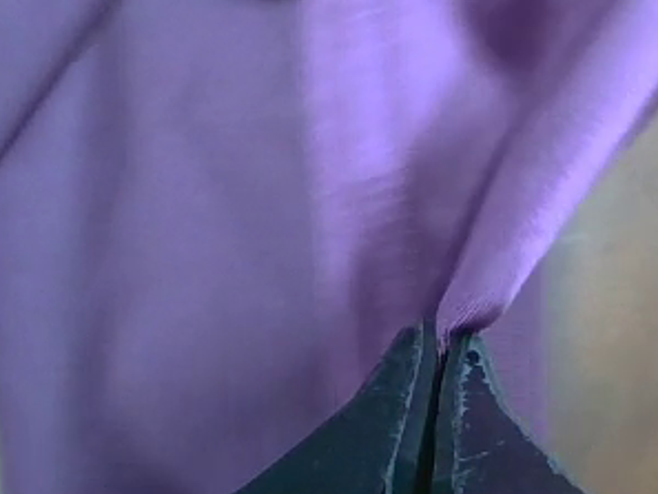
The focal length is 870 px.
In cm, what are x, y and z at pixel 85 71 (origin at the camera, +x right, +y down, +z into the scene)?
(-4.5, -3.3, 17.1)

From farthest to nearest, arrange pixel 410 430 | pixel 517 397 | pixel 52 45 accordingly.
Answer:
pixel 517 397 > pixel 52 45 > pixel 410 430

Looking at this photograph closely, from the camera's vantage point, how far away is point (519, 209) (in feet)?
0.557

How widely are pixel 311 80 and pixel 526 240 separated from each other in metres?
0.054

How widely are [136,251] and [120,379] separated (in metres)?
0.025

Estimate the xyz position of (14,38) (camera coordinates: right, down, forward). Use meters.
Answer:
(-0.056, -0.038, 0.168)

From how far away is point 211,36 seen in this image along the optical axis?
0.574 ft

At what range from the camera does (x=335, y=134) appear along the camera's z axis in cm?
17.9

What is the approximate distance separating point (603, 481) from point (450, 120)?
0.091 meters

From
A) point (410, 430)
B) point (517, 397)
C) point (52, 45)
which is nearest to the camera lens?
point (410, 430)

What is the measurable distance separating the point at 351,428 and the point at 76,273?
0.089 metres

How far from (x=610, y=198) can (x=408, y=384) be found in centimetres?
9.7

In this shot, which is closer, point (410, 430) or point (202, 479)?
point (410, 430)

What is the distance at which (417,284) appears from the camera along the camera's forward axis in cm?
18.1

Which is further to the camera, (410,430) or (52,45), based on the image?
(52,45)

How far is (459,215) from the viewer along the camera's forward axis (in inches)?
7.11

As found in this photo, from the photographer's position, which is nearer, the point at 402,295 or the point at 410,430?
the point at 410,430

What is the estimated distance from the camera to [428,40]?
0.593 ft

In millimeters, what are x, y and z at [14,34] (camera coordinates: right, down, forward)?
(-56, -39, 168)

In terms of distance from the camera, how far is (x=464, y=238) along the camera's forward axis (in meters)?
0.180

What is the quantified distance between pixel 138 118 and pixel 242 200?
0.082 feet

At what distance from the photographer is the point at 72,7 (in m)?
0.168

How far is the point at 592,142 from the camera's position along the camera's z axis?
172 mm
